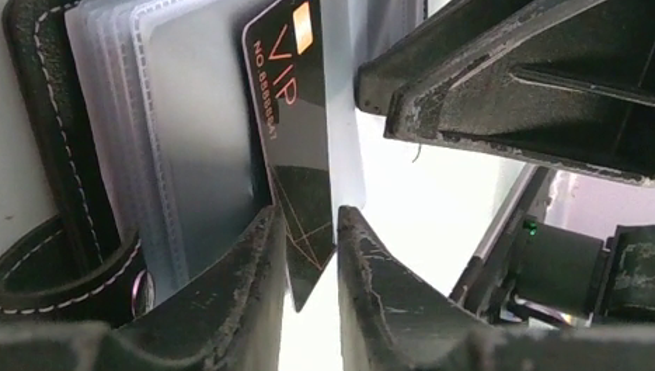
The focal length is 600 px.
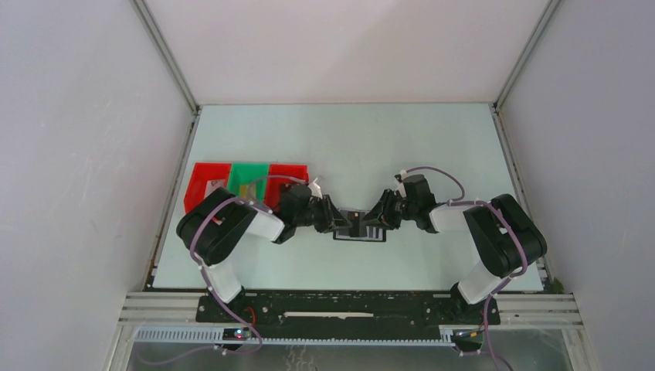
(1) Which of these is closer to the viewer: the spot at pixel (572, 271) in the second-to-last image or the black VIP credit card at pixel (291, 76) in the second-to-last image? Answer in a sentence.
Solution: When the spot at pixel (572, 271) in the second-to-last image and the black VIP credit card at pixel (291, 76) in the second-to-last image are compared by distance to the camera, the closer is the black VIP credit card at pixel (291, 76) in the second-to-last image.
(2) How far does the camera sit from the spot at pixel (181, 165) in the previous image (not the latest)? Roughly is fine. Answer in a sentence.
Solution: The depth at the spot at pixel (181, 165) in the previous image (not the latest) is 122 millimetres.
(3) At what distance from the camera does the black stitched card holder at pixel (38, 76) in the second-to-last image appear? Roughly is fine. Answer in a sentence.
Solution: By my estimate, the black stitched card holder at pixel (38, 76) in the second-to-last image is 99 millimetres from the camera.
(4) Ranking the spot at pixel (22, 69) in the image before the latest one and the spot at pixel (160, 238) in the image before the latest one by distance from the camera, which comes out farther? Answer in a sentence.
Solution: Comparing the spot at pixel (22, 69) in the image before the latest one with the spot at pixel (160, 238) in the image before the latest one, the object at greater depth is the spot at pixel (160, 238) in the image before the latest one.
